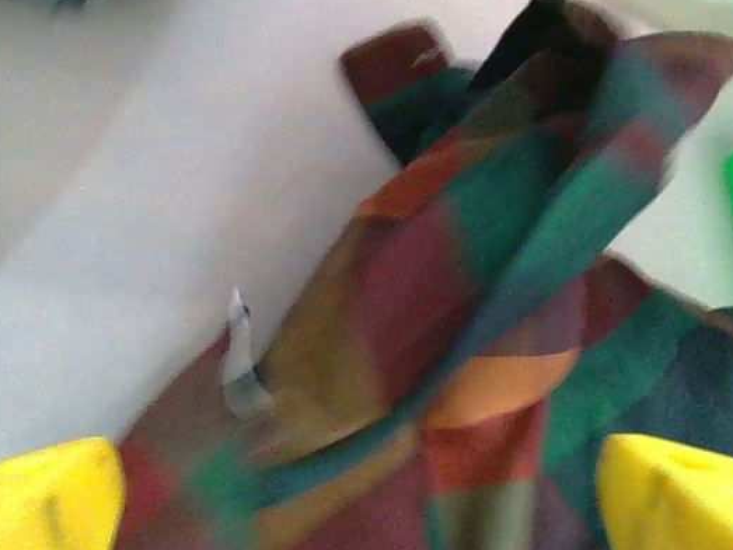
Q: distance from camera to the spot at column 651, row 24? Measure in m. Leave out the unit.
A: 0.655
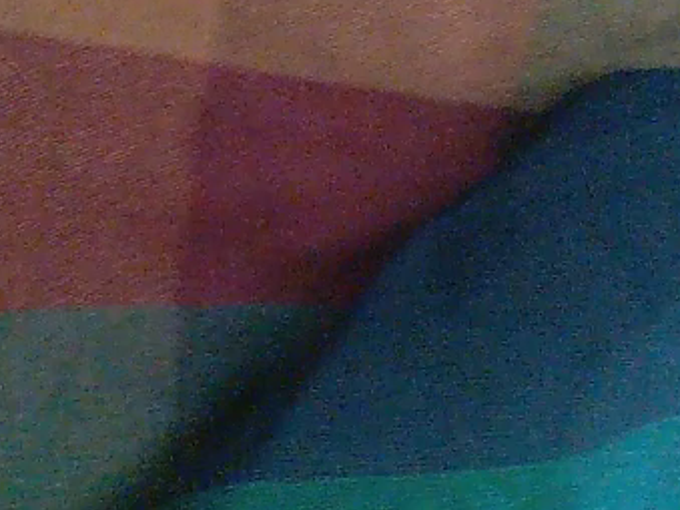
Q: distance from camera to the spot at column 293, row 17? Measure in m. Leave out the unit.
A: 0.111
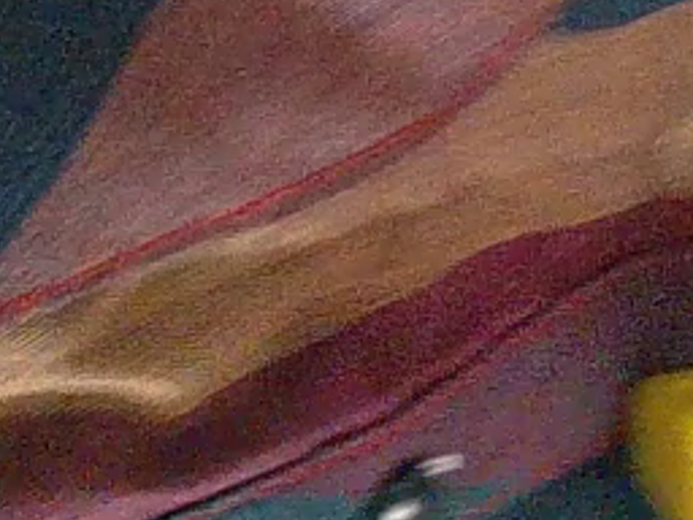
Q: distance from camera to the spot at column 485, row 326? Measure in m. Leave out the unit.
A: 0.140
